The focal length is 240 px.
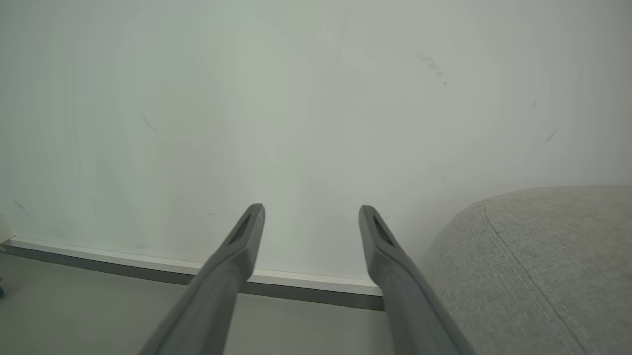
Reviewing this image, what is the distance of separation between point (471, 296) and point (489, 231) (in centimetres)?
5.2

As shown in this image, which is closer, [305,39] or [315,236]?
[305,39]

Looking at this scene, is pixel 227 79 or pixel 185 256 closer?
pixel 227 79

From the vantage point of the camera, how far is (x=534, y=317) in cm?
11.6

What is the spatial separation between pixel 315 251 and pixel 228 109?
0.909 ft

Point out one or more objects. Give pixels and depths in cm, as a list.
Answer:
- baseboard [296, 283]: 46.7 cm
- grey seat [533, 266]: 13.4 cm

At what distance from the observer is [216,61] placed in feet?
1.047

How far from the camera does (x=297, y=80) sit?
0.312m

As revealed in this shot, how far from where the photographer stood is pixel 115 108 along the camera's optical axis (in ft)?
1.243

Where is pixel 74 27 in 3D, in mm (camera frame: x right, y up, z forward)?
(-355, 252, 330)

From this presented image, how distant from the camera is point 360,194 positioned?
37.1 centimetres

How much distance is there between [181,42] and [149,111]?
122 millimetres

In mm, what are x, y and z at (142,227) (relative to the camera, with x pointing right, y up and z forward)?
(-357, -62, 494)

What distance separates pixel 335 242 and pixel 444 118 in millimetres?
253

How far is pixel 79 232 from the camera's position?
1.791 ft

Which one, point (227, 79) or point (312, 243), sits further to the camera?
point (312, 243)

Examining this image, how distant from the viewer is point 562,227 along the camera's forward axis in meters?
0.143

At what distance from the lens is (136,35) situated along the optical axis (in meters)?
0.321
